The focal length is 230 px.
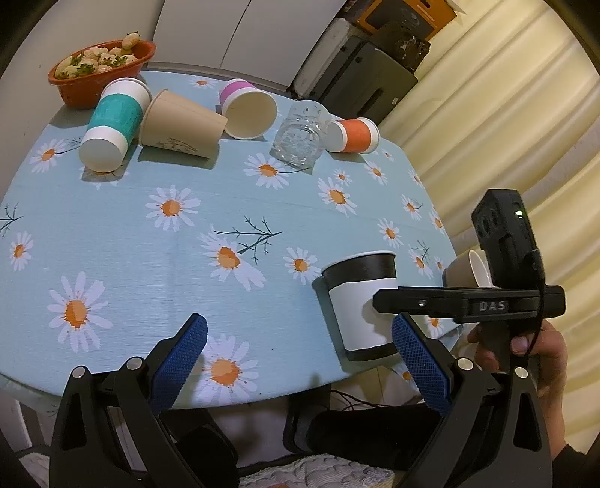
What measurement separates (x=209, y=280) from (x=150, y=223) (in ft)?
0.26

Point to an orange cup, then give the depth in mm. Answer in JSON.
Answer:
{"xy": [353, 135], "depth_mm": 341}

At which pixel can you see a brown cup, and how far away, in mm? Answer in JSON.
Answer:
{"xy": [180, 124], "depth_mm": 185}

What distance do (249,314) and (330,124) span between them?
0.31 meters

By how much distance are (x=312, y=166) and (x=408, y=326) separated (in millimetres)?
284

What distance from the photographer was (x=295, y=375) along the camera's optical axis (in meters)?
0.18

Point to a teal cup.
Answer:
(113, 128)

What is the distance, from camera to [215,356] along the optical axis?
15.7 cm

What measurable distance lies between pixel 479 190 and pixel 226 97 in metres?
0.95

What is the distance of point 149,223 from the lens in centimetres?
17.7

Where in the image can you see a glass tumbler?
[300, 135]

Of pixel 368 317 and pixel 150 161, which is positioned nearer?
pixel 368 317

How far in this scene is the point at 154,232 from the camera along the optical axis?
0.18 m

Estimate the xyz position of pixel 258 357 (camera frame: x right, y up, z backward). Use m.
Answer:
(-0.035, -0.087, -0.173)

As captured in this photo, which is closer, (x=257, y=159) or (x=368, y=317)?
(x=368, y=317)

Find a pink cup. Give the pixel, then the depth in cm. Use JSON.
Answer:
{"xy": [248, 109], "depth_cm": 24.7}

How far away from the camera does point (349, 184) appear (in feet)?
1.16

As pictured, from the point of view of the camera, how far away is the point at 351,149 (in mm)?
362

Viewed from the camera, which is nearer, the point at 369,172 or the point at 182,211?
the point at 182,211

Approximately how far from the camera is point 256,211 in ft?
0.79

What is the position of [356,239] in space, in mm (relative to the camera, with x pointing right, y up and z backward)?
(73, 15, -297)

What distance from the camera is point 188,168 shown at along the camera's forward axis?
0.22 metres
